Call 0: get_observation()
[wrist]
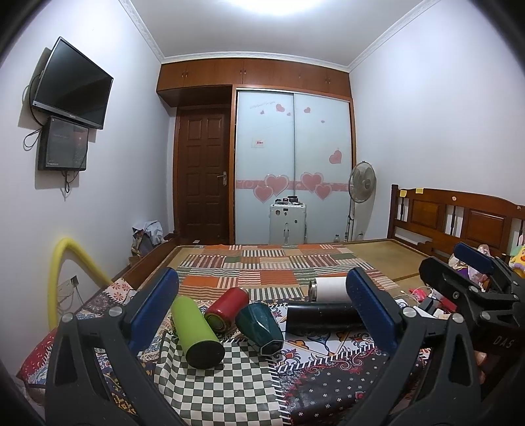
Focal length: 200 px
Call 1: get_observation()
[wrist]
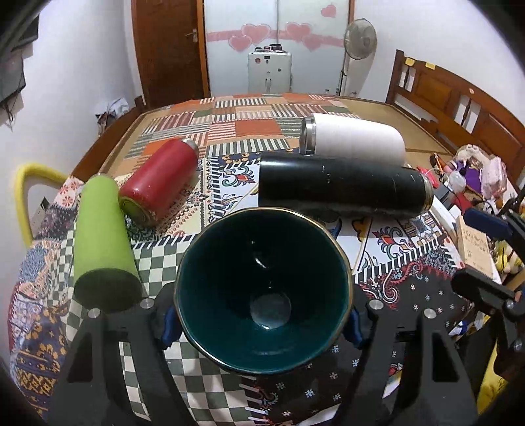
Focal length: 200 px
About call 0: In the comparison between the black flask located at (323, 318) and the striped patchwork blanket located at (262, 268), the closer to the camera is the black flask.
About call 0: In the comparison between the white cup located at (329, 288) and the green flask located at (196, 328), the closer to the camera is the green flask.
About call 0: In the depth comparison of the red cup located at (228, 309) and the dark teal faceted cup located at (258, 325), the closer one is the dark teal faceted cup.
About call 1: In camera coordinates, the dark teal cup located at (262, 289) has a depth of 124 mm.
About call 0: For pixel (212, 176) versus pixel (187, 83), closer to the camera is pixel (187, 83).
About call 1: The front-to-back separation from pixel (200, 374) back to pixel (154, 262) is 71 mm.
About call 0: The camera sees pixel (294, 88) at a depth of 2118 mm.
